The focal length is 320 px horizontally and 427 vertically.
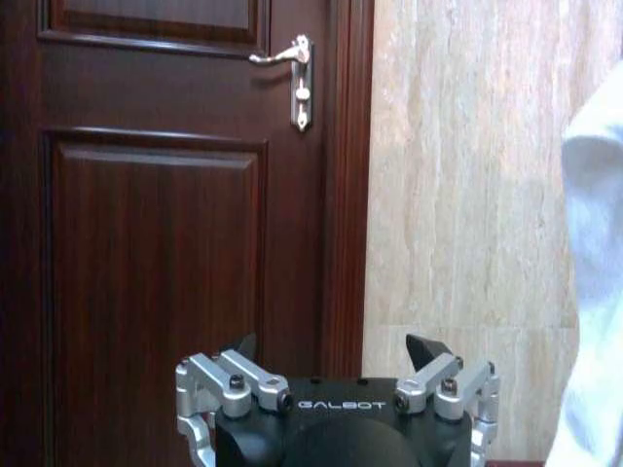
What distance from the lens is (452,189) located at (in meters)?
0.599

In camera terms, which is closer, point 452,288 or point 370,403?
point 370,403

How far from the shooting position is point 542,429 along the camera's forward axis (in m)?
0.632

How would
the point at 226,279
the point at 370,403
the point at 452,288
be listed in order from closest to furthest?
the point at 370,403, the point at 452,288, the point at 226,279

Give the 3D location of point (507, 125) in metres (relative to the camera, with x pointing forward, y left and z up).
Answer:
(0.605, -0.364, 0.157)

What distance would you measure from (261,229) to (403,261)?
293mm

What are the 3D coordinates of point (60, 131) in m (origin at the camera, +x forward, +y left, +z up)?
(0.625, 0.509, 0.154)

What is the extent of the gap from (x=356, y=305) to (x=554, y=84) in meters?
0.498

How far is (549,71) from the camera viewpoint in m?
0.608

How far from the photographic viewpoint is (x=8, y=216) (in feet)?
2.025

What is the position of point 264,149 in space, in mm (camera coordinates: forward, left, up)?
(664, 111, 136)

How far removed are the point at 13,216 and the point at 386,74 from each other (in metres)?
0.751

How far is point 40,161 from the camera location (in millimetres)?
623

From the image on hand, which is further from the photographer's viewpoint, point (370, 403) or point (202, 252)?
point (202, 252)

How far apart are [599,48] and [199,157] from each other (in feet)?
2.635

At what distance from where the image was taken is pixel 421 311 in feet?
1.980

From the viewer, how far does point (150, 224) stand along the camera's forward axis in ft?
2.136

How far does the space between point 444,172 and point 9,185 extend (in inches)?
33.11

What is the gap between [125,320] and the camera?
656mm

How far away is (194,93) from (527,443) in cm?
85.4

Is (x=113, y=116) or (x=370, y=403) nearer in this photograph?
(x=370, y=403)

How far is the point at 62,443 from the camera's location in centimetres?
65.6

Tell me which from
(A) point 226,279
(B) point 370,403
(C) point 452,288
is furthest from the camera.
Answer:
(A) point 226,279
